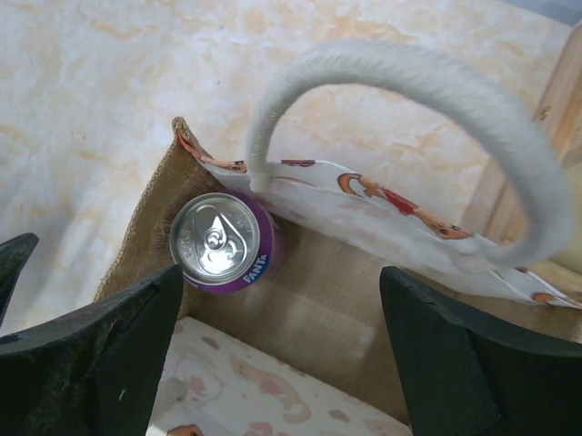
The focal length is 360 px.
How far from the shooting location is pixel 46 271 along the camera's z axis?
0.333 m

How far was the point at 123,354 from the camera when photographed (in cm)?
9.3

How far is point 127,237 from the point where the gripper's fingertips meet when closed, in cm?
7.7

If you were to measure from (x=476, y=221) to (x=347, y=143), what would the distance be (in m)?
0.131

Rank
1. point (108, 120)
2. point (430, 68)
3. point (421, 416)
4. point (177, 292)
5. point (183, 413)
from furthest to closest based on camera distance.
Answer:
point (108, 120)
point (183, 413)
point (177, 292)
point (421, 416)
point (430, 68)

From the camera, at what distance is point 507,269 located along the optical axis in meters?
0.156

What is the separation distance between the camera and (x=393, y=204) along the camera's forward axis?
0.560 feet

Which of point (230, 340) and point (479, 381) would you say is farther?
point (230, 340)

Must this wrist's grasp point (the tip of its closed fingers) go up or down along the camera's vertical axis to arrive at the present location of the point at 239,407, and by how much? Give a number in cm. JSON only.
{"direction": "down", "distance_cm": 8.4}

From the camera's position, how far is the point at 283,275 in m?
0.311

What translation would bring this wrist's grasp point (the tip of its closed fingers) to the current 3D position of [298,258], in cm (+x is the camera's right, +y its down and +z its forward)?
(1.1, 1.3, 16.2)

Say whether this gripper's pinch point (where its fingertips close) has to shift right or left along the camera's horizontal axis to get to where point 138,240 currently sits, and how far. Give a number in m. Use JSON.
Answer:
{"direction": "left", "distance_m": 0.072}

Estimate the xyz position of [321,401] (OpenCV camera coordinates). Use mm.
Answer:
(22, 128, 249)

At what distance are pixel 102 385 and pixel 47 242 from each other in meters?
0.316

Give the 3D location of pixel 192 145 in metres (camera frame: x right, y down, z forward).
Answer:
(-0.051, -0.039, 0.183)

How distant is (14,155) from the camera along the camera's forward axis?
0.351 meters

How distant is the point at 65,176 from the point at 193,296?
0.584ft

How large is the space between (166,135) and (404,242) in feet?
0.799

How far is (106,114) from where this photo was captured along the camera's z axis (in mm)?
348

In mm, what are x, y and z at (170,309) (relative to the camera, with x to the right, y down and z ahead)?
(-45, 33, 133)

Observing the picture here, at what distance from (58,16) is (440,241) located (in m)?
0.431

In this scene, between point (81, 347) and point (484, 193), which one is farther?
point (484, 193)

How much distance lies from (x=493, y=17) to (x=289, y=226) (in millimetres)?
273

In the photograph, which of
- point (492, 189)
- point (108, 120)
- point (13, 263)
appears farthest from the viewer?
point (108, 120)

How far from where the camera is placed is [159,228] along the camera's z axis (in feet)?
0.640

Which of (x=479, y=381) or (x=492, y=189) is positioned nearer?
(x=479, y=381)

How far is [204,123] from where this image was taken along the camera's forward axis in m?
0.339
